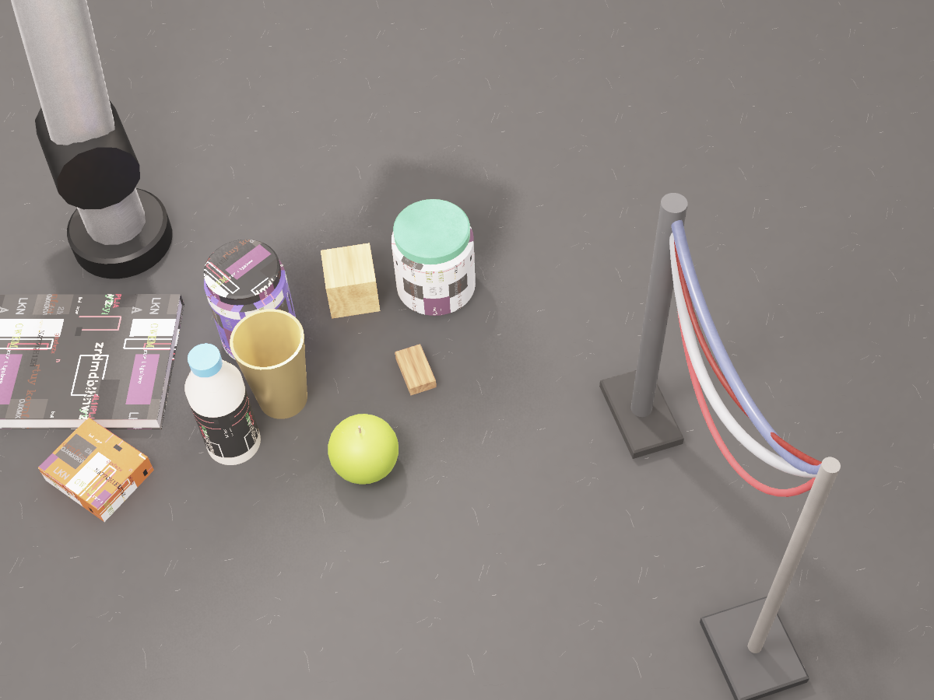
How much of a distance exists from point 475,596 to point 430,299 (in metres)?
0.332

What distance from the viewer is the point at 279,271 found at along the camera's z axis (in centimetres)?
129.0

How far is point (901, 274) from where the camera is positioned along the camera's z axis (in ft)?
4.625

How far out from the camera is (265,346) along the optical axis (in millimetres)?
1307

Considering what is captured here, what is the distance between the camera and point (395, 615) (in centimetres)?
119.8

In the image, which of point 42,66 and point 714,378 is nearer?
point 42,66

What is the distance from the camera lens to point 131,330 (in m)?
1.372

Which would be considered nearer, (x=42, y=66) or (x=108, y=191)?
(x=42, y=66)

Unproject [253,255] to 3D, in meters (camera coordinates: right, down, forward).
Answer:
(-0.218, -0.096, 1.296)

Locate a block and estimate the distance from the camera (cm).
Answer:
(416, 369), 133.8 cm

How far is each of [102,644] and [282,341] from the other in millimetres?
342

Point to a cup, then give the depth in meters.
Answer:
(272, 348), 1.311 meters

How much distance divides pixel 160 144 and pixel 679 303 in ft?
2.485

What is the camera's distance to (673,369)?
4.419 ft

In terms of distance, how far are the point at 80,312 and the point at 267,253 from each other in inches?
9.58

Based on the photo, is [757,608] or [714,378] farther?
[714,378]

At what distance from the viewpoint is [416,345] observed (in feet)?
4.448

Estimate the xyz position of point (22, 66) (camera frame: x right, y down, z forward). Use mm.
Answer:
(-573, -366, 1642)

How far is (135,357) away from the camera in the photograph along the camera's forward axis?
1.351m
